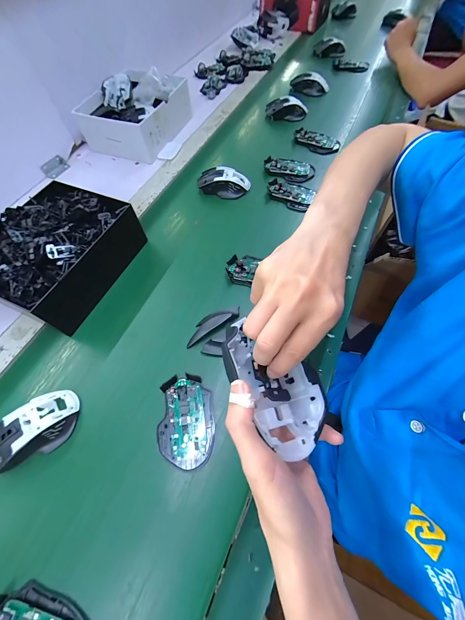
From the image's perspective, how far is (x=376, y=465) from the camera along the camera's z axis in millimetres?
228

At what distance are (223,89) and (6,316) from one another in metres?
0.869

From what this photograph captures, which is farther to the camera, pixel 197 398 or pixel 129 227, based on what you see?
pixel 129 227

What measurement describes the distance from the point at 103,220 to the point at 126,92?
18.90 inches

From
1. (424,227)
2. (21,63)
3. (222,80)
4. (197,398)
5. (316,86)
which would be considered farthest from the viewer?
(222,80)

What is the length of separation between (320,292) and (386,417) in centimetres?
16.8

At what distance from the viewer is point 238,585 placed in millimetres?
268

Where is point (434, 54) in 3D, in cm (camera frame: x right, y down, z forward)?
(90.8, -115.2, 112.7)

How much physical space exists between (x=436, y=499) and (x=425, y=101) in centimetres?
94.5

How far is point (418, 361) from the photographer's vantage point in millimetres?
235

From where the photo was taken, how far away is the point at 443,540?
0.176m

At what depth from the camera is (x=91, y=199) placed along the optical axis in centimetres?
42.7

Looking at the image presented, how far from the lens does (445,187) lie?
9.33 inches

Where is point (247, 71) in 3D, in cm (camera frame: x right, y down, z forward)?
(5.1, -79.9, 83.8)

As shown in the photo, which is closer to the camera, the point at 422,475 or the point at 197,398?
the point at 422,475

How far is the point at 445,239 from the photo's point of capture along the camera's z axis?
9.78 inches

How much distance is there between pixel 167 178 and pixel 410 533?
0.690 metres

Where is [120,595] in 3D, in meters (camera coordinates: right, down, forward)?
(-0.119, 0.301, 0.264)

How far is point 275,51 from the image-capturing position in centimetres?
91.9

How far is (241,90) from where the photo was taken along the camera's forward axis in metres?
0.747

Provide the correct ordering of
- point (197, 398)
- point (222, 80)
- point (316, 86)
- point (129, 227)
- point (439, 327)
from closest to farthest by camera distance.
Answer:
point (439, 327), point (197, 398), point (129, 227), point (316, 86), point (222, 80)

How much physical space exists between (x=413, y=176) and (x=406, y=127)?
6.8cm

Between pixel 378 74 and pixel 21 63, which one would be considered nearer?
pixel 21 63
